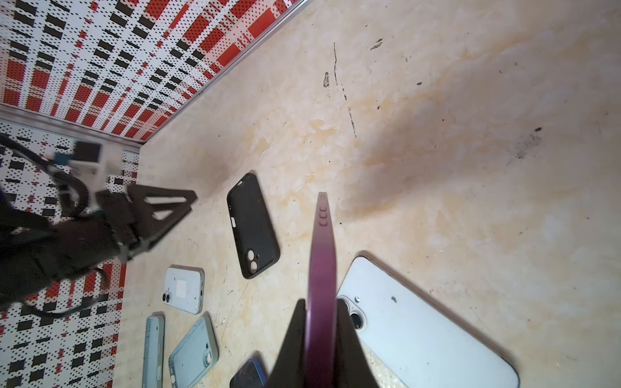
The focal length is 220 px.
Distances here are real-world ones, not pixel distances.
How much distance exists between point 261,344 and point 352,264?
18.2 centimetres

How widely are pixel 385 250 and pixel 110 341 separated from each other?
2.813ft

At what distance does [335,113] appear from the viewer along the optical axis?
0.953ft

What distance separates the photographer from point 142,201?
25.8 cm

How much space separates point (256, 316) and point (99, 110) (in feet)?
2.350

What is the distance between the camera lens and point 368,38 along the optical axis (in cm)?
27.9

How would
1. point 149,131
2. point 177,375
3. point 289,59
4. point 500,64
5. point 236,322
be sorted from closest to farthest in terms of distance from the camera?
point 500,64, point 236,322, point 289,59, point 177,375, point 149,131

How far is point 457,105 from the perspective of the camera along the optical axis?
20.9cm

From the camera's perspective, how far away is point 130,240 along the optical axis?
0.234 m

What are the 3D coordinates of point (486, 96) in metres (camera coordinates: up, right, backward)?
(0.079, 0.156, -0.197)

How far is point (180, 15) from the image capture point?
1.379 ft

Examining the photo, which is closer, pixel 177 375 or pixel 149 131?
pixel 177 375

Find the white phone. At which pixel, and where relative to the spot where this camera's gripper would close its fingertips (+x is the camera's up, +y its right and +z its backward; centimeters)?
[419, 319], offset (-5.8, 9.4, -9.9)

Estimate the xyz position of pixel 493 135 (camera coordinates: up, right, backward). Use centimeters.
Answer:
(4.4, 15.6, -19.0)

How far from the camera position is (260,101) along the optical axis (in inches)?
15.36

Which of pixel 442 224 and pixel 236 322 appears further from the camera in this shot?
pixel 236 322

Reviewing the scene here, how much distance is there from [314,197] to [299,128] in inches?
4.08

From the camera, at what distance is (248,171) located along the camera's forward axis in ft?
1.242
